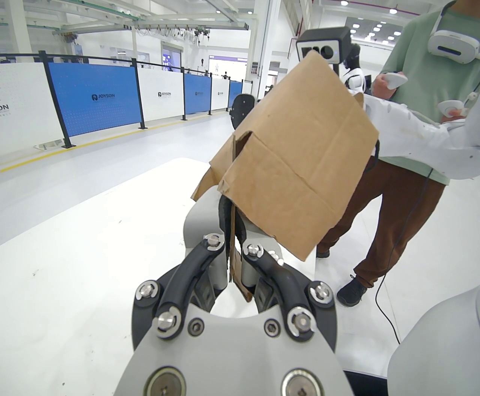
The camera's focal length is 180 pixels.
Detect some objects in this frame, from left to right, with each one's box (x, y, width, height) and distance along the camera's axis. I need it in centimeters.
blue barrier panel: [49, 63, 92, 73], 241.5 cm
white barrier panel: [138, 68, 46, 53], 352.5 cm
blue barrier panel: [184, 74, 28, 40], 429.1 cm
white barrier panel: [211, 78, 19, 32], 496.6 cm
black shoe: [316, 249, 14, 9], 123.5 cm
black shoe: [337, 278, 30, 29], 97.1 cm

